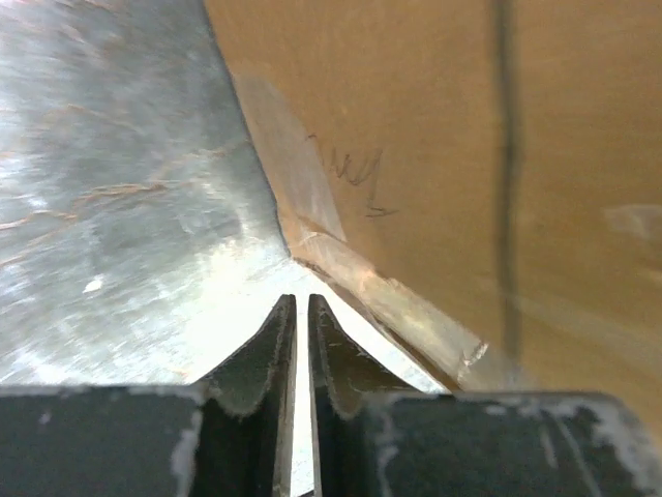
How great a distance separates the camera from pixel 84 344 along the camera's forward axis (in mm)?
154

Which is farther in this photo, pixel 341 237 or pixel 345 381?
pixel 341 237

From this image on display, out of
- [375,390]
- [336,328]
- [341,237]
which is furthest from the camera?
[341,237]

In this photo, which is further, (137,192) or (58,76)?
(137,192)

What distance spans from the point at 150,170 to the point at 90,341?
65mm

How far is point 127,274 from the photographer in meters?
0.153

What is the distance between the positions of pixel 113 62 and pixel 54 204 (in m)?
0.047

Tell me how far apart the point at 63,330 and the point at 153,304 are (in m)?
0.031

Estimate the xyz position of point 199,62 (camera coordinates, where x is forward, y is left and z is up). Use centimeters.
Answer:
(14.0, 4.2, 5.9)

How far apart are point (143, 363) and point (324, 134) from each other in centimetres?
11.5

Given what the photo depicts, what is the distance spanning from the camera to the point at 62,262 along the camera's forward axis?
14.0 cm

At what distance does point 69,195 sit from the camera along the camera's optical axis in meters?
0.134

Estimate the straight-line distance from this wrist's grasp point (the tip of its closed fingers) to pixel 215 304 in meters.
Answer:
0.045

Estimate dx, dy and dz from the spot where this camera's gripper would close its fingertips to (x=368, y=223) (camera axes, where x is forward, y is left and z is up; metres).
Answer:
(-0.028, -0.020, 0.026)

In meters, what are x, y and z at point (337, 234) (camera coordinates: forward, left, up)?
(0.140, -0.002, 0.004)

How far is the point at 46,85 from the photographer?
0.397ft

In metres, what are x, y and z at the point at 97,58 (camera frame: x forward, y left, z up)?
(0.125, 0.068, 0.055)

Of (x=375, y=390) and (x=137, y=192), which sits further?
(x=137, y=192)

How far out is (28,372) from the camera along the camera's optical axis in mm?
147

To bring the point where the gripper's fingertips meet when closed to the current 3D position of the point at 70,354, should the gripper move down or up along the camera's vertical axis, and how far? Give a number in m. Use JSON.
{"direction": "down", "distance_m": 0.018}

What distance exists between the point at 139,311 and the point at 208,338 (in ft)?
0.103

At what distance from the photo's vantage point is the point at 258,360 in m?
0.090

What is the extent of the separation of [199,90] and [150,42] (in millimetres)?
20

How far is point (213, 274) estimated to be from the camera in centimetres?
17.1

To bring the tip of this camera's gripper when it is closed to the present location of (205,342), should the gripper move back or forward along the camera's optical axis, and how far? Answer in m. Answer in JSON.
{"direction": "forward", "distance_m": 0.031}

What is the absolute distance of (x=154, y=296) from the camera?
0.161 m

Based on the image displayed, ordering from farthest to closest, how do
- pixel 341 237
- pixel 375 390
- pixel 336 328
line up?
pixel 341 237 → pixel 336 328 → pixel 375 390
